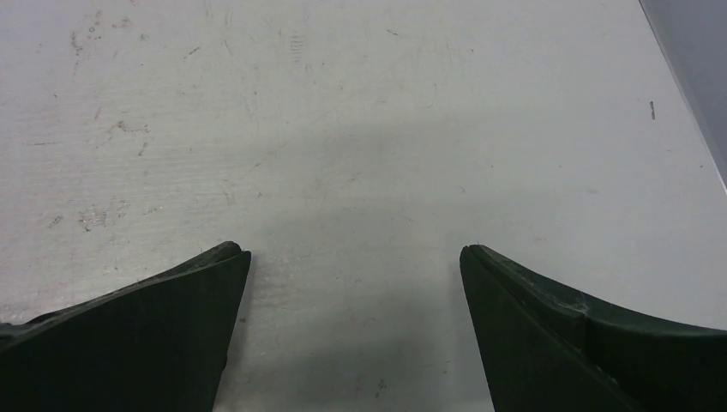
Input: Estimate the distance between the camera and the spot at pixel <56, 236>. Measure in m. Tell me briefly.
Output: 0.152 m or so.
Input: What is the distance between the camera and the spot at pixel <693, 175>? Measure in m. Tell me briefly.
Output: That's 0.216 m.
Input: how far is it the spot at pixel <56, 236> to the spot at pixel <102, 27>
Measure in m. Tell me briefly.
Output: Close to 0.106 m.
